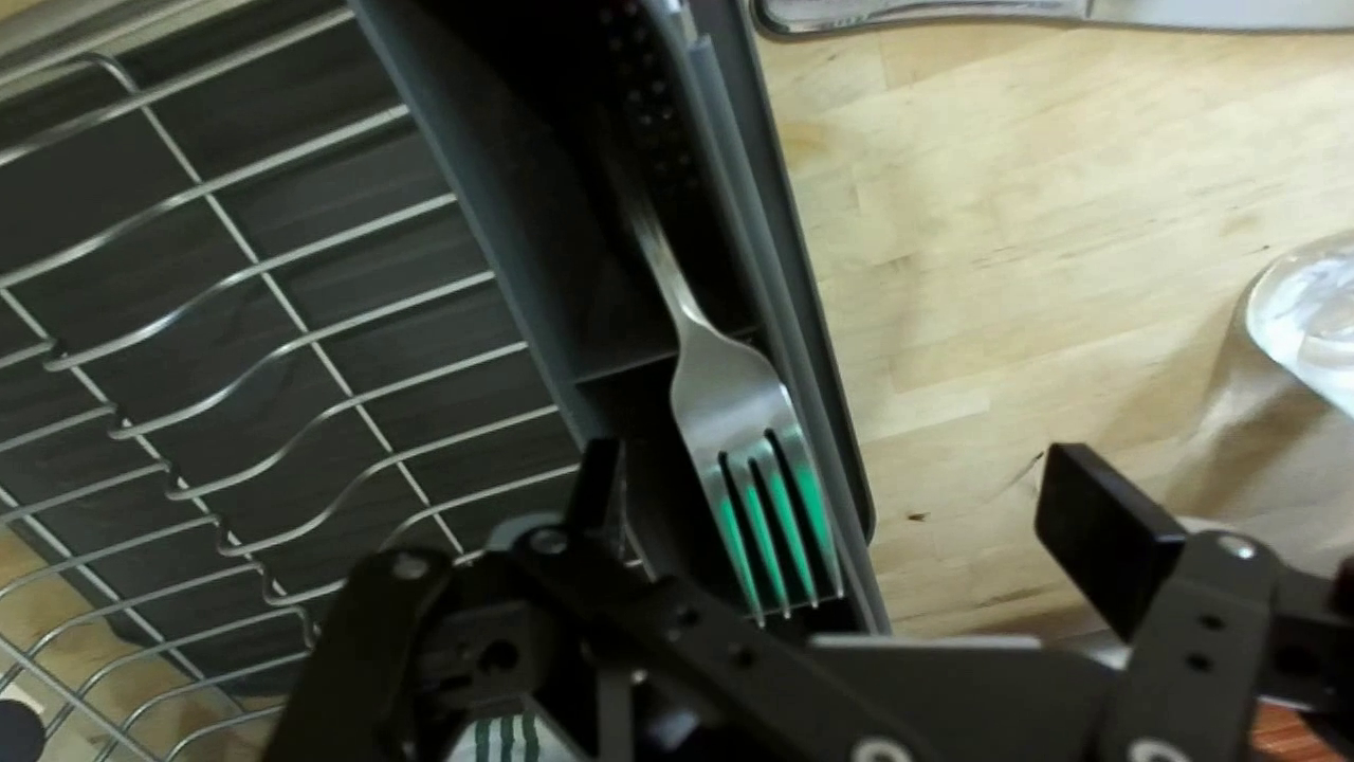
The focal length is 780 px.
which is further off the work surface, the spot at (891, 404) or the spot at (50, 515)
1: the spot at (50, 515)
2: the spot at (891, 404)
1

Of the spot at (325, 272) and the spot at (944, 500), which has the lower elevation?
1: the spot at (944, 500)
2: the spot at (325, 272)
1

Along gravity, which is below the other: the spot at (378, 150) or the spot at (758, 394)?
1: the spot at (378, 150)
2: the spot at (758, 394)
1

